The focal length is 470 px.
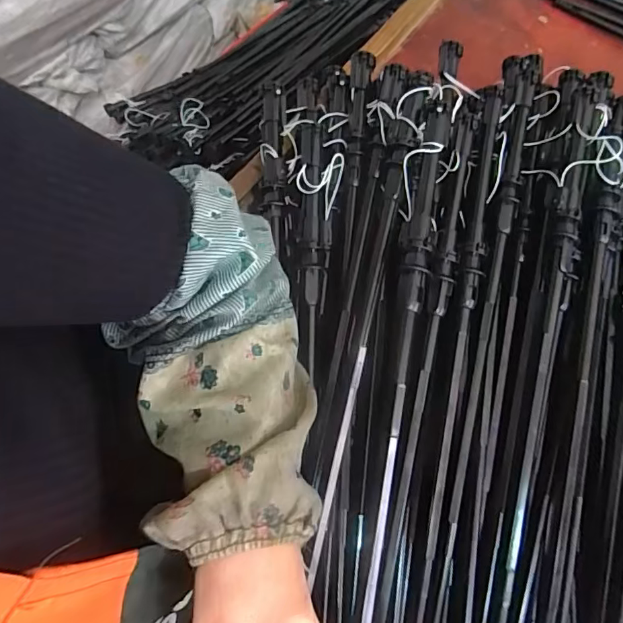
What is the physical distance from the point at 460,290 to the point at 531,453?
122 mm

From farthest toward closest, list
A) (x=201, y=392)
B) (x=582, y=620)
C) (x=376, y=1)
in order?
1. (x=376, y=1)
2. (x=582, y=620)
3. (x=201, y=392)

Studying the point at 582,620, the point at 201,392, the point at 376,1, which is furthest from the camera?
the point at 376,1

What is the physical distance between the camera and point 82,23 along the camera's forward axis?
876 millimetres

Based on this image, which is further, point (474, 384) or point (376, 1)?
point (376, 1)

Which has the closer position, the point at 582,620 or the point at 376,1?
the point at 582,620

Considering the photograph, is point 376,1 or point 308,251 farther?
point 376,1

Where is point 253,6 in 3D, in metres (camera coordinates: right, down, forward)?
(-0.147, -0.849, 1.252)

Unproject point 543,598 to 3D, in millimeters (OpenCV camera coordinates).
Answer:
(154, 183, 312)

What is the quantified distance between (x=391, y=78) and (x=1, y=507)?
0.357m

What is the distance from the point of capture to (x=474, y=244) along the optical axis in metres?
0.337

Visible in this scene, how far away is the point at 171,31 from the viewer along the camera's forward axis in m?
1.108

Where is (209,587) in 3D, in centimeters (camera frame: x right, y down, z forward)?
(-4.2, 12.0, 23.3)

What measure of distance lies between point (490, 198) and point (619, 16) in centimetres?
40.6

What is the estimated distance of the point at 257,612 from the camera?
227 millimetres

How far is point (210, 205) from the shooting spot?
0.247 metres

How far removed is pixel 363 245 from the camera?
0.338m

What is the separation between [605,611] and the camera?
0.317 meters

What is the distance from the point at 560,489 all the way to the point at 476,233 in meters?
0.190

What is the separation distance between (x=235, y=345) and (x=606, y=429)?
0.289 m

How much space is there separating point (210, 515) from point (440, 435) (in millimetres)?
165

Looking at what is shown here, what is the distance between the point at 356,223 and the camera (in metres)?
0.347

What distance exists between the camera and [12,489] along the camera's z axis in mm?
187
